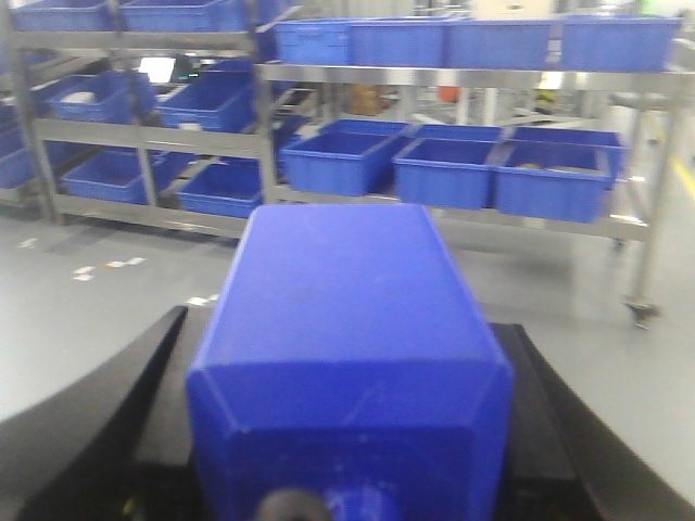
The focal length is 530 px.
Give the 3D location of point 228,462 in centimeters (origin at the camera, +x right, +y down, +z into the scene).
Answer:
(-1.4, 2.9, 7.0)

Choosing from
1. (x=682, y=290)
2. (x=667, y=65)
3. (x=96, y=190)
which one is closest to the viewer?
(x=667, y=65)

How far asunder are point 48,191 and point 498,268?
7.418 ft

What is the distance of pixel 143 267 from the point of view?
2419mm

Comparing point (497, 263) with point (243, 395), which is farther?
point (497, 263)

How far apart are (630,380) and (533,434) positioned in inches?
72.93

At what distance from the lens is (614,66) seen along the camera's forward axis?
1648 mm

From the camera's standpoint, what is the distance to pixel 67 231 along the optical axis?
9.178ft

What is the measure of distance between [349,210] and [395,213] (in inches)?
0.93

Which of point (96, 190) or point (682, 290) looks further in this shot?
point (96, 190)

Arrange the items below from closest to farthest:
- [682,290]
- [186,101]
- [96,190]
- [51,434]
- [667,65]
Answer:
[51,434] → [667,65] → [682,290] → [186,101] → [96,190]

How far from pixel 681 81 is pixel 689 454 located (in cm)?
103.5

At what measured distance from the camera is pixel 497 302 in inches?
81.18

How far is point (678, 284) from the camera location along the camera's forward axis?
7.012 feet

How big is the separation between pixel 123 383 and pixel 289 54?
2.074 m

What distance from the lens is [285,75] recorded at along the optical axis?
2039 millimetres

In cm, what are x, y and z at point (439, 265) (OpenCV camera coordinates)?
(1.9, 0.5, 9.7)

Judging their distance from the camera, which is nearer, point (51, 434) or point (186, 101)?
point (51, 434)

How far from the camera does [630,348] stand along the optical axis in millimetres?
1789

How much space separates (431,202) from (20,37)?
2011 millimetres

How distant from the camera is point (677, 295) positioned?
6.795ft

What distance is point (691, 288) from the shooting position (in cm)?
211.7

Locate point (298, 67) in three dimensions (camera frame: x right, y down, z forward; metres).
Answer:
(-0.136, -0.627, 2.003)
